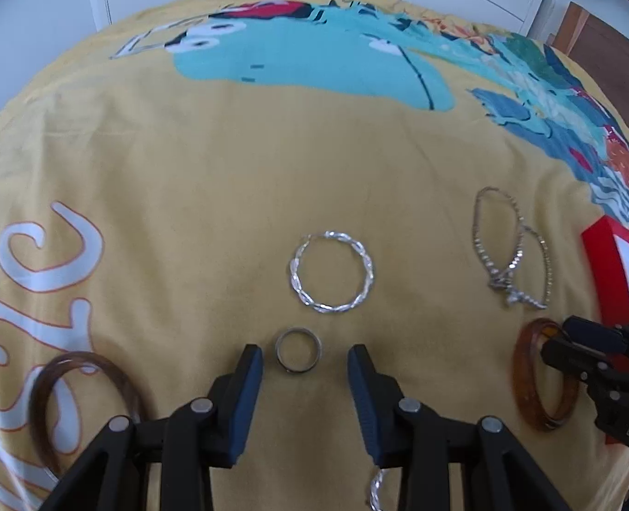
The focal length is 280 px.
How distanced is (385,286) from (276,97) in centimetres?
16.6

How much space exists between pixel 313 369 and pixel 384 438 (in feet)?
0.170

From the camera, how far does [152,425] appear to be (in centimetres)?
6.5

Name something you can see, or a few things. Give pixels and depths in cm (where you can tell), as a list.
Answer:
- small ring [298,350]
- yellow bedspread [216,189]: 14.9 cm

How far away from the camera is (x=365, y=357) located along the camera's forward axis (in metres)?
0.102

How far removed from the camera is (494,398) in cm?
11.0

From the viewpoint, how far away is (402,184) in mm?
165

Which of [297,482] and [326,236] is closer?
[297,482]

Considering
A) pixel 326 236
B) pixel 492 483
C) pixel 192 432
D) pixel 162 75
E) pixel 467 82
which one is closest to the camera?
pixel 492 483

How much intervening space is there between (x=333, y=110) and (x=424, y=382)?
19.0cm

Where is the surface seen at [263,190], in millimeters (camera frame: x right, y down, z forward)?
(-28, -36, 151)

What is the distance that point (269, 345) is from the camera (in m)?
0.115

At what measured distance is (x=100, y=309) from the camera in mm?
109

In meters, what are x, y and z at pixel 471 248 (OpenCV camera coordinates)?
(0.093, -0.006, 0.151)

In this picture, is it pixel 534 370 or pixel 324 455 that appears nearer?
pixel 324 455

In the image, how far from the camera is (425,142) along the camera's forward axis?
0.191 m

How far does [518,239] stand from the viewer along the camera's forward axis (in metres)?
0.162

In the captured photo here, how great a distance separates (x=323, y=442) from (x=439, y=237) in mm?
122
